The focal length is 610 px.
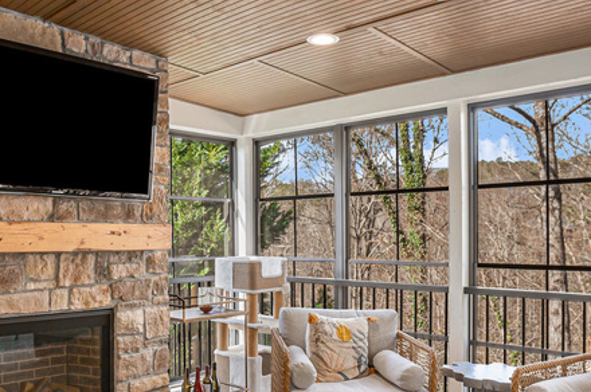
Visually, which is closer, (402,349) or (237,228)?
(402,349)

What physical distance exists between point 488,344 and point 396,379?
43.3 inches

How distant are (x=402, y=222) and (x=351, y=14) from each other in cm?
193

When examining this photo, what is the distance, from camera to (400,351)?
13.2ft

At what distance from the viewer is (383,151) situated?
4982 mm

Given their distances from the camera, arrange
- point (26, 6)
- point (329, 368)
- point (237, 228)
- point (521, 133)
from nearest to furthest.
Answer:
point (26, 6) → point (329, 368) → point (521, 133) → point (237, 228)

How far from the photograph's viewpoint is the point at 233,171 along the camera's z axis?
18.3 ft

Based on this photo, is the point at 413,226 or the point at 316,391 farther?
the point at 413,226

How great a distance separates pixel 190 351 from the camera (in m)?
4.90

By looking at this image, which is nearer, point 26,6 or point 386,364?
point 26,6

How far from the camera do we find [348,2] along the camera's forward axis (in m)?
3.22

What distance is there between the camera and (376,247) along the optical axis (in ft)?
16.2

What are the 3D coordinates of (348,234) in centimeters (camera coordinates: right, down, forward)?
(41, 33, 506)

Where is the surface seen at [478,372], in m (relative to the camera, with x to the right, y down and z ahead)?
(1.02, 1.01, 3.56)

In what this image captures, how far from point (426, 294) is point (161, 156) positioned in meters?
2.21

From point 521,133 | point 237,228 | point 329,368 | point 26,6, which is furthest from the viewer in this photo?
point 237,228

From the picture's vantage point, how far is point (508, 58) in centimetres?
428

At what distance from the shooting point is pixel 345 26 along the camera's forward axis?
140 inches

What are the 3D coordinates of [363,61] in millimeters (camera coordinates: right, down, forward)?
(409, -852, 4192)

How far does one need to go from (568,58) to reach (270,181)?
7.97ft

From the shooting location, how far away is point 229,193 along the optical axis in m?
5.56

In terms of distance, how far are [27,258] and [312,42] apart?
2.05m

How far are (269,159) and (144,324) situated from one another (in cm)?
228
